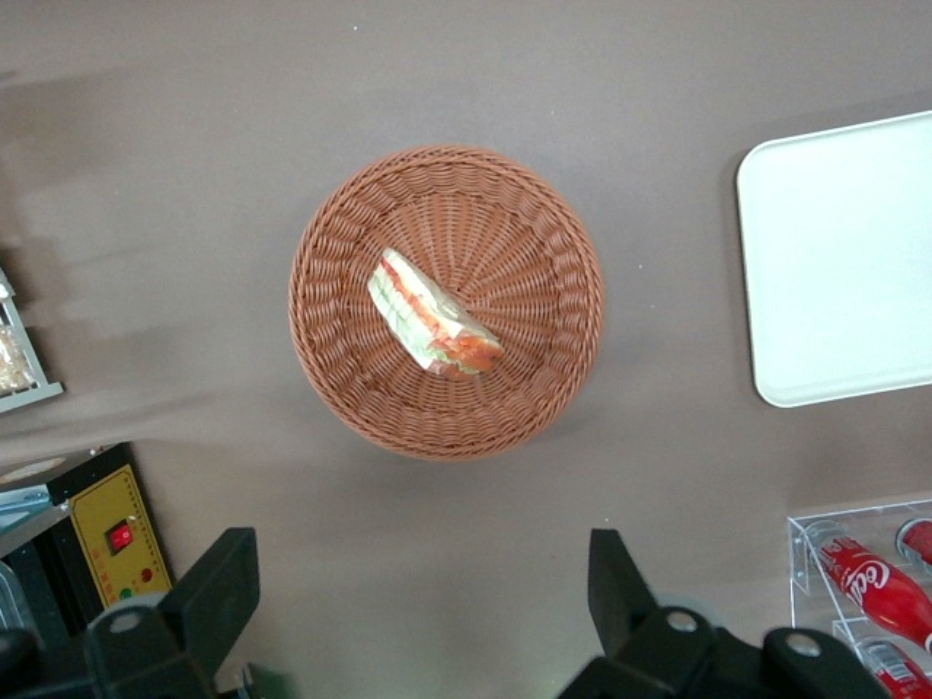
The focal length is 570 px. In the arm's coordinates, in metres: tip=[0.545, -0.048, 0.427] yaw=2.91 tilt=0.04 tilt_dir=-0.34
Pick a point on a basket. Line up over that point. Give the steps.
Basket: at (463, 211)
Spot straight below the gripper: (468, 357)
Gap right in the image ≈ -0.006 m
Gap up in the image ≈ 0.130 m
Image right, in the arm's axes = (cos(yaw), sin(yaw)) = (cos(2.91), sin(2.91)) = (-0.973, 0.230)
Image up, in the arm's axes = (-sin(yaw), cos(yaw)) = (-0.230, -0.973)
Move = gap right · image right + gap up · image up = -0.006 · (-0.973, 0.230) + 0.130 · (-0.230, -0.973) = (-0.024, -0.128) m
Goal = tip + move = (0.545, -0.048) + (-0.024, -0.128) = (0.521, -0.176) m
Distance to move = √((-0.024)² + (-0.128)²) = 0.130 m
Lined up to begin with (within 0.02 m)? 0.130 ≥ 0.02, so no
